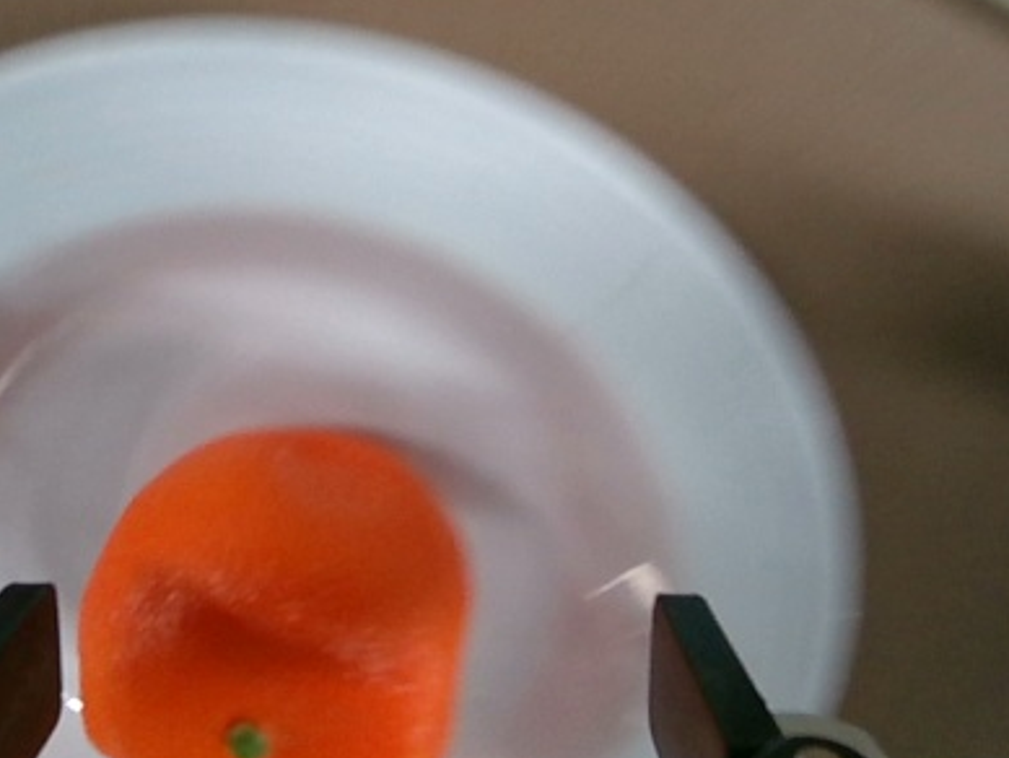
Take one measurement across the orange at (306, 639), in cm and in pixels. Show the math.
Real size: about 6.5 cm
Edge pixels: (84, 602), (463, 665)
Size in pixels = sqrt((463 - 84)^2 + (665 - 602)^2) = 384 px
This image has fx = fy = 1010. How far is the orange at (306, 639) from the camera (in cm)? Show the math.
Depth = focal length * real size / size in pixels = 1010 * 6.5 / 384 = 17.1 cm
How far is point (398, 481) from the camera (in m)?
0.18
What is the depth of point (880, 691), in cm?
22.3
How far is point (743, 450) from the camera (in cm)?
18.1
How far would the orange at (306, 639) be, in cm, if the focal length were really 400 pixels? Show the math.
Depth = focal length * real size / size in pixels = 400 * 6.5 / 384 = 6.8 cm
